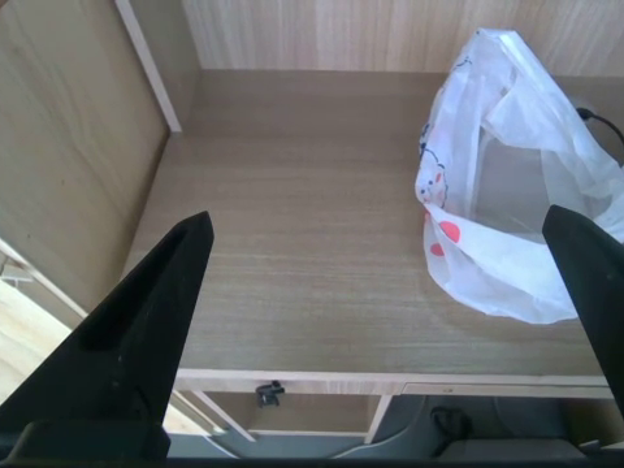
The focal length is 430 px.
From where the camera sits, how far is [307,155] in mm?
573

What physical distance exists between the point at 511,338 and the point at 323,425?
0.635 metres

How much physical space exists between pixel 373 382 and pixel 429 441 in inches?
28.28

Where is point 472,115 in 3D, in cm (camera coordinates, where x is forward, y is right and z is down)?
(48.6, 18.3, -13.6)

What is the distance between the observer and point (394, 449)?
3.299 ft

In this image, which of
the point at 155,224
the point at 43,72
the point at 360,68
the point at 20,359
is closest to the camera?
the point at 43,72

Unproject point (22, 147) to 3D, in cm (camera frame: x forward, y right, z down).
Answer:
(36.1, -23.3, -7.0)

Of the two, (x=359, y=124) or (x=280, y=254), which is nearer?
(x=280, y=254)

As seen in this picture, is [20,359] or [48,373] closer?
[48,373]

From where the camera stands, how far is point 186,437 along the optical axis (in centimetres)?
104.4

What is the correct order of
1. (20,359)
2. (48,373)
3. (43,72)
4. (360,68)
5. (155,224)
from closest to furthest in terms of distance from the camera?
(48,373) → (43,72) → (155,224) → (20,359) → (360,68)

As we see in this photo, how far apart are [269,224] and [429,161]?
0.195m

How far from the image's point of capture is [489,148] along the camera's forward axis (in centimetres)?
56.3

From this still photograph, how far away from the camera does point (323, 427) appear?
942 millimetres

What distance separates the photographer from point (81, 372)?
0.253 feet

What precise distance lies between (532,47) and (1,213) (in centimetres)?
67.1

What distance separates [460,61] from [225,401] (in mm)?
637

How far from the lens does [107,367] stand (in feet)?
0.259

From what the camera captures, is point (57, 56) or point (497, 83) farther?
point (497, 83)

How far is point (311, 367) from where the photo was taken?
16.20 inches

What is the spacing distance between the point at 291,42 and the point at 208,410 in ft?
2.286

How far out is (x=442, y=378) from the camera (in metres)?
0.404

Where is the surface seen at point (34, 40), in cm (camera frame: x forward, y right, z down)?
(36.6, -22.5, -15.7)
